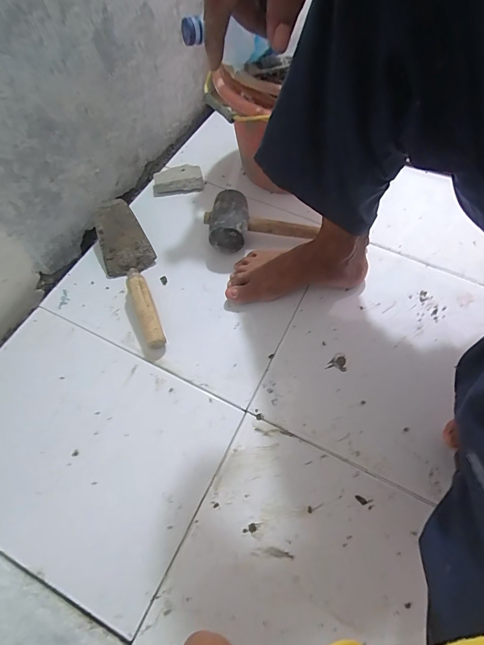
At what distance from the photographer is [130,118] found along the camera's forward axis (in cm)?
67.2

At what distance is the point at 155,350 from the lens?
55.8 cm

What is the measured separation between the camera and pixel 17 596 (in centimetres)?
36.8

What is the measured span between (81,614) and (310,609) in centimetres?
27.2

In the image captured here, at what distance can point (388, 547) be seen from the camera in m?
0.447

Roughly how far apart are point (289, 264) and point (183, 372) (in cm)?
24.6

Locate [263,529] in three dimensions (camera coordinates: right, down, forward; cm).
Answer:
(2.8, 27.0, 45.0)

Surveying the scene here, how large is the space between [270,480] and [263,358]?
180 millimetres

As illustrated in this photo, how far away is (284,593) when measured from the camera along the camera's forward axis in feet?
1.378

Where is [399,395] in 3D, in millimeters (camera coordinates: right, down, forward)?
(246, 114, 538)

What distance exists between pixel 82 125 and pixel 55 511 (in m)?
0.596

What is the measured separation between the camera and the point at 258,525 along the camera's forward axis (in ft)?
1.483

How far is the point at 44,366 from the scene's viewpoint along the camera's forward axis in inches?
21.24

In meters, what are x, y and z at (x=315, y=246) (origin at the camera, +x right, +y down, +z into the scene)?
(0.117, -0.121, 0.546)

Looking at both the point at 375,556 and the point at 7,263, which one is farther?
the point at 7,263

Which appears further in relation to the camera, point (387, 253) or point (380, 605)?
point (387, 253)

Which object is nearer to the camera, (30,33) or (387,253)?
(30,33)

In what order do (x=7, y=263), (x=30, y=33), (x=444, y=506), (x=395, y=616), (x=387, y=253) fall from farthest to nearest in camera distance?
(x=387, y=253), (x=7, y=263), (x=30, y=33), (x=395, y=616), (x=444, y=506)

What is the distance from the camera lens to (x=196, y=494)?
46.8cm

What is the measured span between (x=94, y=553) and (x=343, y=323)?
1.595 ft

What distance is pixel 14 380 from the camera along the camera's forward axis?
0.527m

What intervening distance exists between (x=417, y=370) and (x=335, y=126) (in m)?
0.384

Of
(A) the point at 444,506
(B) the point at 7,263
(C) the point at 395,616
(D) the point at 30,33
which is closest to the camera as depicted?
(A) the point at 444,506
